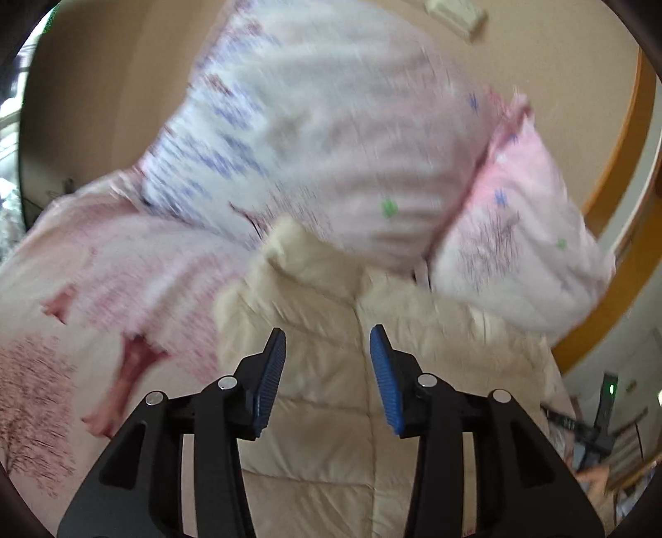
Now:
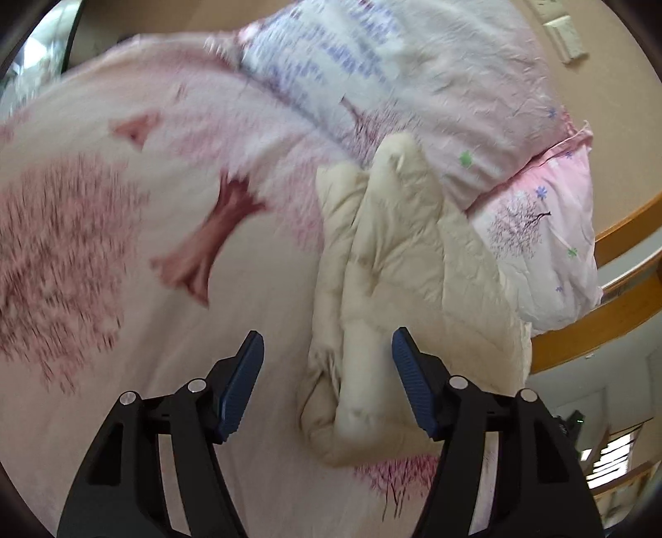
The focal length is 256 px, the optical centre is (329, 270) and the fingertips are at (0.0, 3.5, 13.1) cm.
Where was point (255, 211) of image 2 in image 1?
[156, 360]
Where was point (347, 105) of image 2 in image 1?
[238, 211]
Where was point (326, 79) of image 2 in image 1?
[209, 193]
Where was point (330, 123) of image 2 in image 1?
[235, 233]
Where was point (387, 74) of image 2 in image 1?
[263, 160]
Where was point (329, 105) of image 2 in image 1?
[223, 217]
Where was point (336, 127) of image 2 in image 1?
[241, 234]
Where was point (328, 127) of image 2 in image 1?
[235, 237]
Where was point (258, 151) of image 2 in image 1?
[155, 299]
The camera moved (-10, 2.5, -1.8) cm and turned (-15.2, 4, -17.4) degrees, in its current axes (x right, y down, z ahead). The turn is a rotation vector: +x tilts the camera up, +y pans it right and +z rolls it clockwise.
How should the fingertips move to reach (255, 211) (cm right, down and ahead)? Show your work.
Match in image 1: (156, 360)
Lens distortion: too large to triangulate
Estimated depth ≈ 16.5 cm
Right of the camera ≈ -5.1 cm
Down from the camera ≈ -4.0 cm
Offset = (right, down, depth) - fingertips = (-5.1, -4.0, 16.5) - (0.0, 3.5, 13.1) = (-5.1, -7.5, 3.4) cm
Is that point where the fingertips would close? no
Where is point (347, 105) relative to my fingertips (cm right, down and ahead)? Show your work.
Match in image 1: (238, 211)
Lens distortion: too large to triangulate
Estimated depth ≈ 23.8 cm
Right of the camera ≈ 1.9 cm
Down from the camera ≈ -18.0 cm
Offset = (right, down, depth) - fingertips = (1.9, -18.0, 23.8) - (0.0, 3.5, 13.1) = (1.9, -21.5, 10.7) cm
Is that point where the fingertips would close? no
